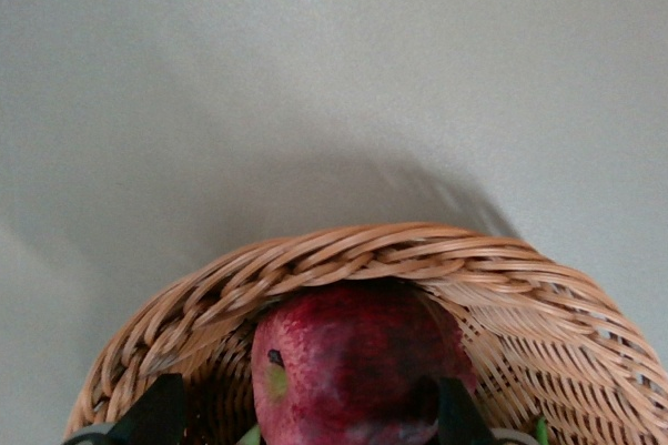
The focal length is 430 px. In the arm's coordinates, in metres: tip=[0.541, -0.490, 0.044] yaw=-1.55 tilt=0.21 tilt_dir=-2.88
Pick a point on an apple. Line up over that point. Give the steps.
Apple: pixel (351, 401)
Spot straight below the gripper: (310, 400)
Gap right in the image ~ 0.013 m
Gap up in the image ~ 0.019 m
Image right, in the arm's axes = (cos(yaw), sin(yaw)) = (cos(-1.55), sin(-1.55)) = (0.021, -1.000)
Image up, in the arm's axes = (-sin(yaw), cos(yaw)) = (1.000, 0.021)
Move = gap right * image right + gap up * image up = 0.013 * (0.021, -1.000) + 0.019 * (1.000, 0.021) = (0.019, -0.013) m
Goal = tip + move = (0.541, -0.490) + (0.019, -0.013) = (0.560, -0.503) m
Distance to move = sqrt(0.019**2 + (-0.013)**2) = 0.023 m
Lined up to begin with (within 0.02 m)? 0.023 >= 0.02, so no
